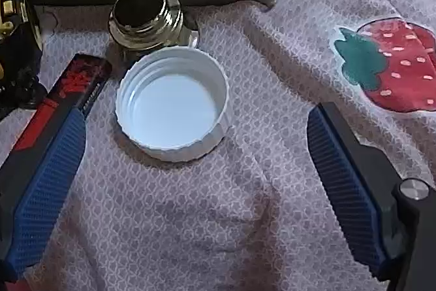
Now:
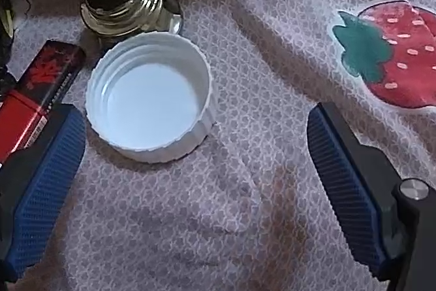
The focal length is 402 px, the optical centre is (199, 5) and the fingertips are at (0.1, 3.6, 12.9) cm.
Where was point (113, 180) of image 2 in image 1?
[141, 178]
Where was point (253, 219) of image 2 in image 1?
[265, 209]
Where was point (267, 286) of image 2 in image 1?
[278, 271]
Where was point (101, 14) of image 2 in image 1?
[129, 30]
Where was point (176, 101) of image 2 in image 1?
[196, 107]
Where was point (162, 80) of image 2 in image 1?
[182, 89]
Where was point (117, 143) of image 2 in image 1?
[145, 144]
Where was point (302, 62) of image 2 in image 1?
[307, 73]
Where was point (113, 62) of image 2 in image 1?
[139, 73]
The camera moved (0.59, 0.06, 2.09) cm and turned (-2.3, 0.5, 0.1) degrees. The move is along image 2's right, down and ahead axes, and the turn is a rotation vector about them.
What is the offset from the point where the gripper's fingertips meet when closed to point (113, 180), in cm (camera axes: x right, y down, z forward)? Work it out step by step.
In image 1: (141, 178)
Lens distortion: significant, but it mostly cancels in the depth
With the camera's turn undone = (141, 178) rotated by (2.3, -0.5, -0.1) degrees = (139, 159)
Disparity in x = 139 - 113 = 26 px
Pixels from centre = 139 - 199 = -60 px
Depth = (focal length * move right - pixels from centre * move ahead) / disparity = (402 * 0.59 - (-60) * 2.09) / 26 = (237.18 - (-125.4)) / 26 = 362.58 / 26 = 13.9 cm
Right of the camera: about -3.2 cm
Down from the camera: about 6.6 cm
From the fingertips = (right, down, depth) - fingertips = (-3.2, 6.6, 13.9) - (0.1, 3.6, 12.9) = (-3.3, 3.0, 1.0) cm
Between the fingers? no
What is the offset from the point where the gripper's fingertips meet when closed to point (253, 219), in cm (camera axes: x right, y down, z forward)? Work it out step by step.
In image 1: (265, 209)
Lens distortion: significant, but it mostly cancels in the depth
With the camera's turn undone = (265, 209) rotated by (2.3, -0.5, -0.1) degrees = (261, 189)
Disparity in y = 189 - 219 = -30 px
Pixels from centre = 189 - 5 = 184 px
Depth = (focal length * move down - pixels from centre * move ahead) / disparity = (402 * 0.06 - 184 * 2.09) / (-30) = (24.12 - 384.56) / (-30) = -360.44 / (-30) = 12.0 cm
Right of the camera: about 1.8 cm
Down from the camera: about 7.2 cm
From the fingertips = (right, down, depth) - fingertips = (1.8, 7.2, 12.0) - (0.1, 3.6, 12.9) = (1.7, 3.6, -0.9) cm
Between the fingers? no
